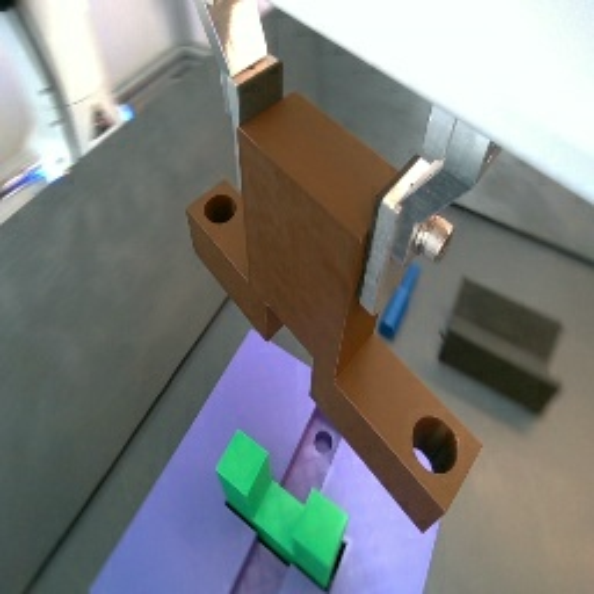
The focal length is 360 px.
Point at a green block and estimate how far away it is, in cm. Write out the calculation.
Location: (319, 532)
Edges: (296, 530), (340, 545)
Size in the image = √((340 − 296)² + (545 − 530)²) = 46 px
Actual size ≈ 3.2 cm
Distance = focal length × actual size / size in the image = 360 × 3.2 / 46 = 25.0 cm
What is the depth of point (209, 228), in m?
0.23
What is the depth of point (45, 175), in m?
0.57
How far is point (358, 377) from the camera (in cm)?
18.5
